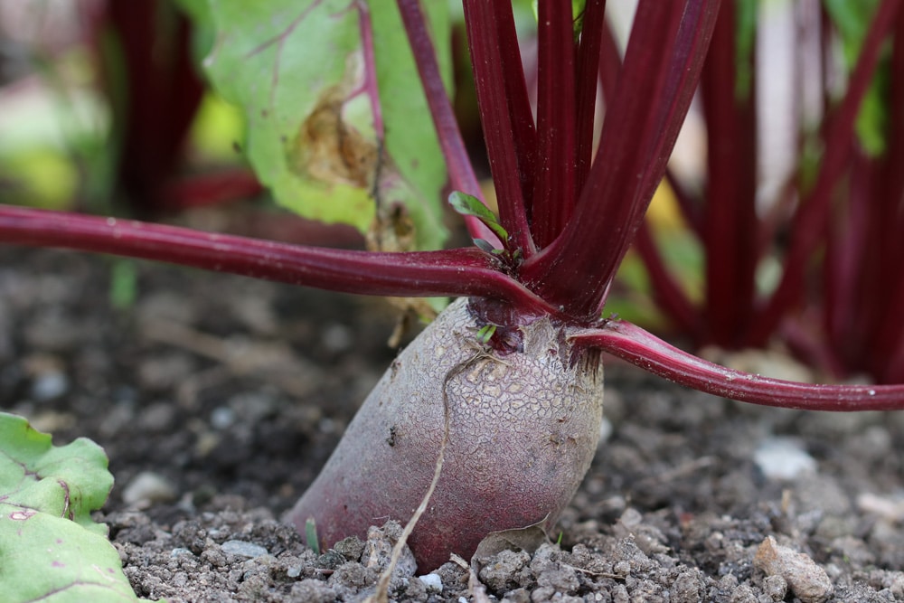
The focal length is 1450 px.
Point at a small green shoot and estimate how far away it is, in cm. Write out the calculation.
Pixel: (477, 212)
Endpoints: (452, 192), (507, 239)
Apparent size = √((507 − 452)² + (239 − 192)²) = 72 px
True size ≈ 1.7 cm
Distance from the camera = focal length × true size / apparent size = 1450 × 1.7 / 72 = 34.2 cm
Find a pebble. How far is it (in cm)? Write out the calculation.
Pixel: (783, 458)
Endpoints: (753, 453), (815, 466)
Apparent size = √((815 − 753)² + (466 − 453)²) = 63 px
True size ≈ 2.0 cm
Distance from the camera = focal length × true size / apparent size = 1450 × 2.0 / 63 = 46.0 cm
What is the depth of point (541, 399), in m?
0.345
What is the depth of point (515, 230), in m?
0.356
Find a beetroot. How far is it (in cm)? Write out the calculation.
Pixel: (485, 440)
Endpoints: (296, 524), (599, 370)
Apparent size = √((599 − 296)² + (524 − 370)²) = 340 px
True size ≈ 8.2 cm
Distance from the camera = focal length × true size / apparent size = 1450 × 8.2 / 340 = 35.0 cm
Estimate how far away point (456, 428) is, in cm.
34.6
